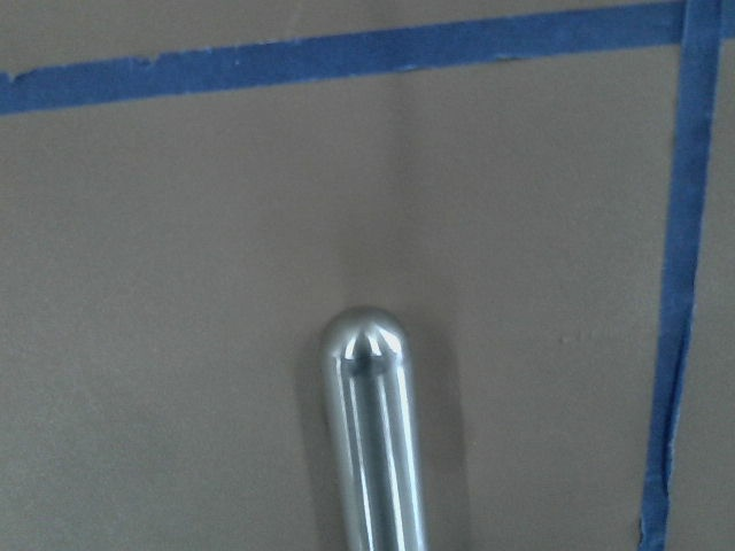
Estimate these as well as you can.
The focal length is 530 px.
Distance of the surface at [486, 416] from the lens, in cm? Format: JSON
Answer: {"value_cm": 16.5}
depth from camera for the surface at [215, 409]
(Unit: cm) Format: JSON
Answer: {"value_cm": 16.1}
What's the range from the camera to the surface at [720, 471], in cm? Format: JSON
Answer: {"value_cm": 17.5}
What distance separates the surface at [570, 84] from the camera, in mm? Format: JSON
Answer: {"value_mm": 133}
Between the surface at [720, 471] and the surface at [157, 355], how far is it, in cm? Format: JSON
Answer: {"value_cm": 18.3}
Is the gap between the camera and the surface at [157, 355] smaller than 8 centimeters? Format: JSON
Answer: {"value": false}
